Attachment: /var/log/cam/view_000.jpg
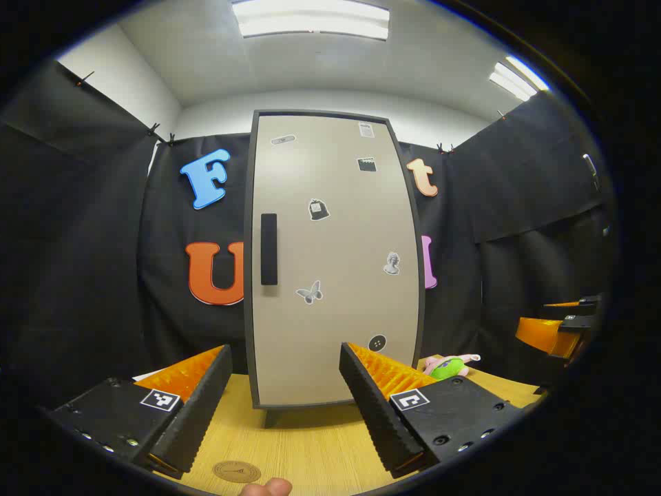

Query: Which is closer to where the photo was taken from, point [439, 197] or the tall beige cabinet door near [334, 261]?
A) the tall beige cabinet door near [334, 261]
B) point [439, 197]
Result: A
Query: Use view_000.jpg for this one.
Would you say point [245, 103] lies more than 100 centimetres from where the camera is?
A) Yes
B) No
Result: A
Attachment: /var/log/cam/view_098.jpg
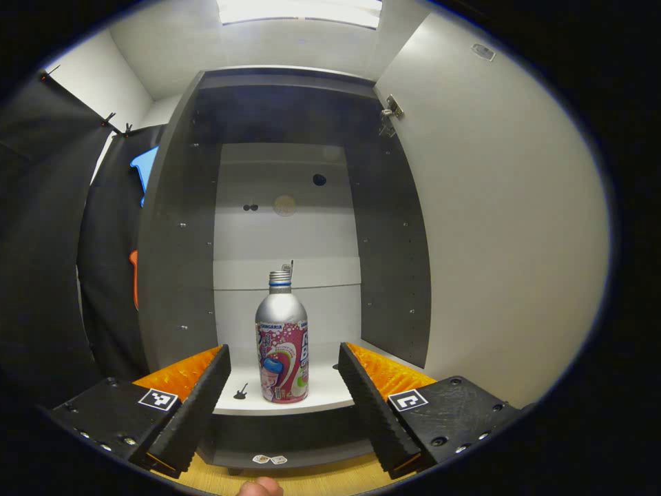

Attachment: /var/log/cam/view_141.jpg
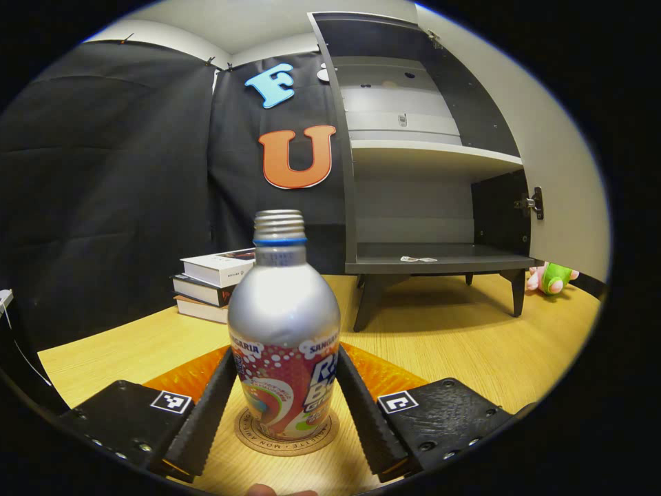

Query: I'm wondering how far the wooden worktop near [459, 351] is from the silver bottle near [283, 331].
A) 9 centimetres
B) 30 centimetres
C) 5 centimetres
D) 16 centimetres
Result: B
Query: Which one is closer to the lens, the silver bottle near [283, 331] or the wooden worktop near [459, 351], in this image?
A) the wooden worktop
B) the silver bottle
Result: B
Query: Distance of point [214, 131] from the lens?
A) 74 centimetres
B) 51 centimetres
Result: A
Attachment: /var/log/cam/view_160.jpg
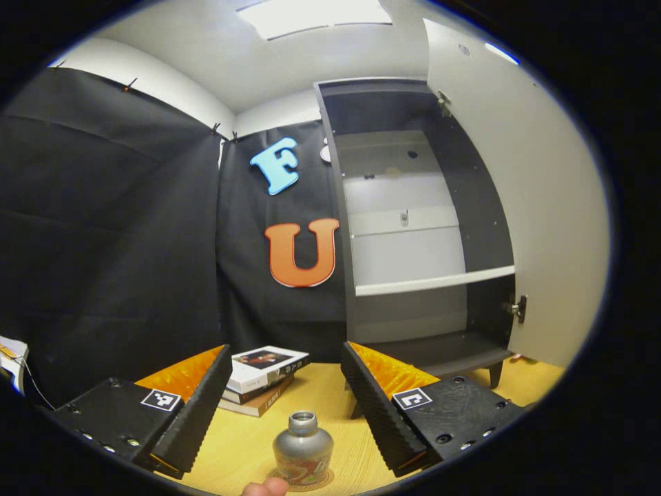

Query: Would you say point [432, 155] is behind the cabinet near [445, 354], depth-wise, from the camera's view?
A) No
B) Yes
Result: B
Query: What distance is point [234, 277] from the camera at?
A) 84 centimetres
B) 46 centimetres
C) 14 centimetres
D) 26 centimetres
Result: A
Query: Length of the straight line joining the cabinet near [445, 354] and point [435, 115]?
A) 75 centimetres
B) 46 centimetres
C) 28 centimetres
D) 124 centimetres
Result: A
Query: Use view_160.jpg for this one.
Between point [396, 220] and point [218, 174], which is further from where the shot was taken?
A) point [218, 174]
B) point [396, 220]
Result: A
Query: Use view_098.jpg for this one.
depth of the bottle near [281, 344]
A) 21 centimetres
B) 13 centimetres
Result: A
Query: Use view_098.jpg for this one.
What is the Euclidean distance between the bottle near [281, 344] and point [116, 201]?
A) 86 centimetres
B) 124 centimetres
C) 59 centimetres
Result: A
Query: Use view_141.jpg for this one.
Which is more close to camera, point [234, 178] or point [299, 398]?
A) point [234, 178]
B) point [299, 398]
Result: B
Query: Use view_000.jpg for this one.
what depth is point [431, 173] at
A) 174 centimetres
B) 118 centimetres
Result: B
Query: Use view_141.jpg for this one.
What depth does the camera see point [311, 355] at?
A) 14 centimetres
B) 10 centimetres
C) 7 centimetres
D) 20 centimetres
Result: B
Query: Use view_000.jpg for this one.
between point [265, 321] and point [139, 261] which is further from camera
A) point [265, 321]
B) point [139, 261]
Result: B
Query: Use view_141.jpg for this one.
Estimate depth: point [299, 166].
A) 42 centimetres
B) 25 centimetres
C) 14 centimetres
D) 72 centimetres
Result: D
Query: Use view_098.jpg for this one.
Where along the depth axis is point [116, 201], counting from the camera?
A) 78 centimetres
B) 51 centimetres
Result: B
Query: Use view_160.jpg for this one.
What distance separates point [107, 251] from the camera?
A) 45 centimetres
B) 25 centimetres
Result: A
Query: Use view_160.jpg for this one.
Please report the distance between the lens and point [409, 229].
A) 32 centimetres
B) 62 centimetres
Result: B
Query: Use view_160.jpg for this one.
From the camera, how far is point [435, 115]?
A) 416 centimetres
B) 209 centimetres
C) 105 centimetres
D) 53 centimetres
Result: D
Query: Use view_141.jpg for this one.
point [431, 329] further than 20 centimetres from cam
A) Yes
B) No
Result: A
